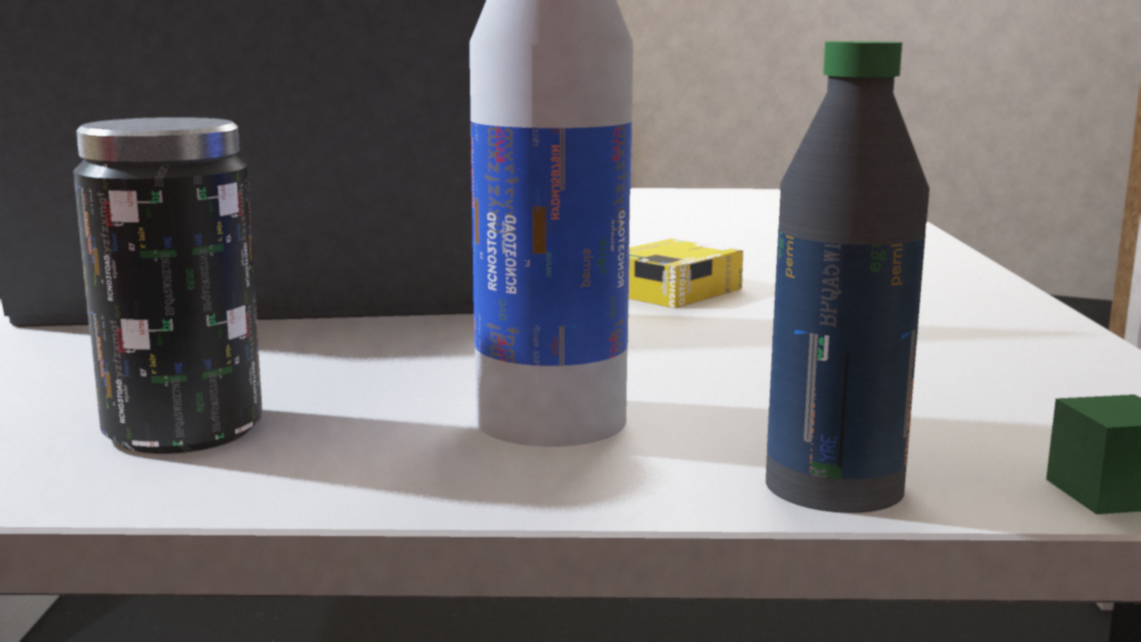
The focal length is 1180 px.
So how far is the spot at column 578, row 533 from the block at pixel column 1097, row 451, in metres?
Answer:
0.216
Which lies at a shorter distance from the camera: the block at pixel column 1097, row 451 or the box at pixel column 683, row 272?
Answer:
block
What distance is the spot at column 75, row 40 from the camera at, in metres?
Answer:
0.690
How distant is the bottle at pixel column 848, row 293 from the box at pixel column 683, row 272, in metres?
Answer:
0.359
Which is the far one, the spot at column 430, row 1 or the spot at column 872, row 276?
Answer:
spot at column 430, row 1
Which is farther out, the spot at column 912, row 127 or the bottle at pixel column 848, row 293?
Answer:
spot at column 912, row 127
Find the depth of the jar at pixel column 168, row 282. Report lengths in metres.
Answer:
0.523
